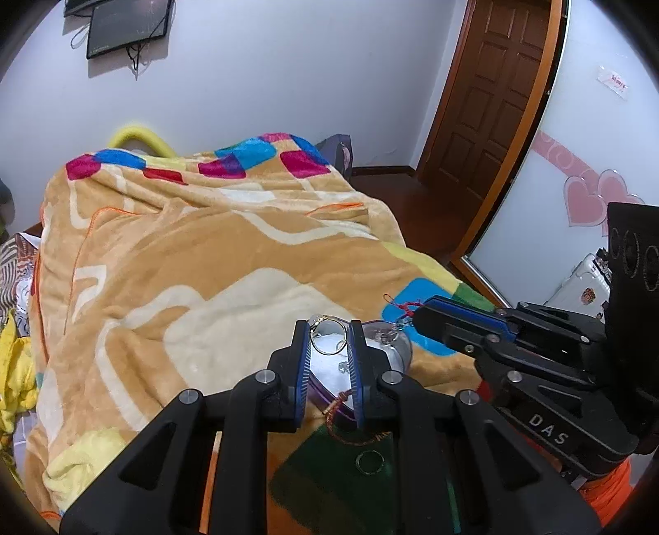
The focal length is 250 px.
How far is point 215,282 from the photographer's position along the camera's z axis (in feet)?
0.815

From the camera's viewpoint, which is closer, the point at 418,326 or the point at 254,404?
the point at 254,404

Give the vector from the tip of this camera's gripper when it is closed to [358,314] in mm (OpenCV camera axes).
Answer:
(31, 17, 133)

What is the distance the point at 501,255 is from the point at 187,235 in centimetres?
124.8

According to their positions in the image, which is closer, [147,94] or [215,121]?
[147,94]

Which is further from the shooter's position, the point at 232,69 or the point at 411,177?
the point at 411,177

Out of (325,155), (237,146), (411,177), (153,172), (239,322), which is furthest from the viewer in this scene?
(411,177)

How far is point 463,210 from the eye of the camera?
5.697ft

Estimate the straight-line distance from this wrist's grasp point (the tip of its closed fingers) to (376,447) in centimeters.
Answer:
12.1

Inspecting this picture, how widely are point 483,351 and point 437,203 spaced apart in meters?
1.977

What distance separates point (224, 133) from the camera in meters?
1.119

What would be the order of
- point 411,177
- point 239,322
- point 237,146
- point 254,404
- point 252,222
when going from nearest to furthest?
point 254,404, point 239,322, point 252,222, point 237,146, point 411,177

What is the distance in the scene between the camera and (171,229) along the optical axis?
0.876 feet

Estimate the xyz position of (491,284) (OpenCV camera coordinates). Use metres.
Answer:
(0.829, 0.100, 1.107)

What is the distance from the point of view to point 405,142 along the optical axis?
6.091ft

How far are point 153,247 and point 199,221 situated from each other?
68mm

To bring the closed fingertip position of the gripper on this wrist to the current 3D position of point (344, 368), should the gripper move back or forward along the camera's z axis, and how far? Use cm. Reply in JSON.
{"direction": "forward", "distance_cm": 6.6}

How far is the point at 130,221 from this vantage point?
1.076ft

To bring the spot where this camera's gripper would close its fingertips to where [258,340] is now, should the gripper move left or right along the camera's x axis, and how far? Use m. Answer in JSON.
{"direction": "left", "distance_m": 0.067}

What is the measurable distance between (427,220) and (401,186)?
44.7 centimetres

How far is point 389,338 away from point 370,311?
5.4 centimetres

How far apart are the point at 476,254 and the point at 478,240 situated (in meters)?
0.078

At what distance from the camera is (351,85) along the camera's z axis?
49.85 inches

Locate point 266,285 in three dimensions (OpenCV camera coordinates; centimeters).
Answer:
(-6.8, 2.2, 26.6)

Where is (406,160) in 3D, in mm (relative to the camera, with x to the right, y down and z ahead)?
(672, -923, 2031)

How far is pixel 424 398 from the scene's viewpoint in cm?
6.6

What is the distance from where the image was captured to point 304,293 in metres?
0.273
